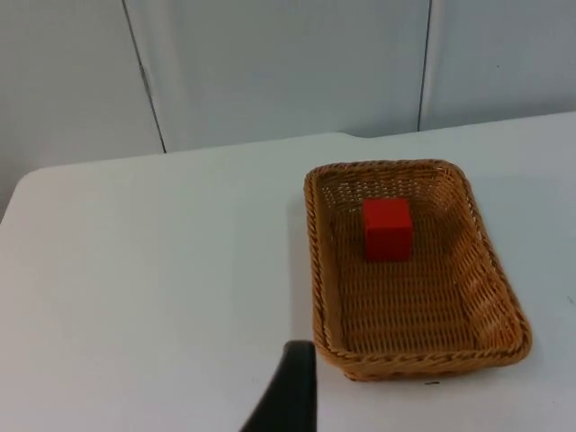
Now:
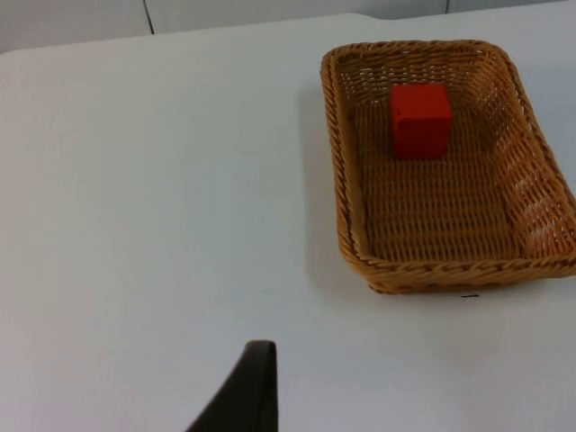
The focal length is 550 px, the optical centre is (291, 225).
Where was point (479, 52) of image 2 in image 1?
[439, 169]
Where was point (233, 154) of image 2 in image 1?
[229, 257]
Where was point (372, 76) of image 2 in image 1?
[349, 189]
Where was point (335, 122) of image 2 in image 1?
[314, 232]
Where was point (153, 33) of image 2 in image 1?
[165, 152]
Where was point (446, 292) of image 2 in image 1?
[411, 380]
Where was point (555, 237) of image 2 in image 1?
[501, 330]
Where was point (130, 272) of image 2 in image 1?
[137, 363]
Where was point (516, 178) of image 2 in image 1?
[469, 278]
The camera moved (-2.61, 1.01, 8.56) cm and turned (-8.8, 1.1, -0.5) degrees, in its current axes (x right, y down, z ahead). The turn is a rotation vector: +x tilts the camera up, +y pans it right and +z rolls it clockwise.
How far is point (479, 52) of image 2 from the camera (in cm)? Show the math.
Match in image 1: (439, 169)
Lens distortion: small
With the camera's turn undone = (439, 169) rotated by (8.8, -1.1, 0.5) degrees = (433, 83)
Shift in x = 433 − 479 = -46 px
Pixels from centre = 433 − 291 = 142 px
Depth = (focal length × move right − pixels from centre × move ahead) / shift = (550 × (-2.61) − 142 × 8.56) / (-46) = (-1435.5 − 1215.52) / (-46) = -2651.02 / (-46) = 57.6 cm
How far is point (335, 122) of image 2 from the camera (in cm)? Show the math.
Match in image 1: (314, 232)
Lens distortion: small
With the camera's turn undone = (314, 232) rotated by (8.8, -1.1, 0.5) degrees = (304, 147)
Shift in x = 304 − 335 = -31 px
Pixels from centre = 304 − 291 = 13 px
Depth = (focal length × move right − pixels from centre × move ahead) / shift = (550 × (-2.61) − 13 × 8.56) / (-31) = (-1435.5 − 111.28) / (-31) = -1546.78 / (-31) = 49.9 cm
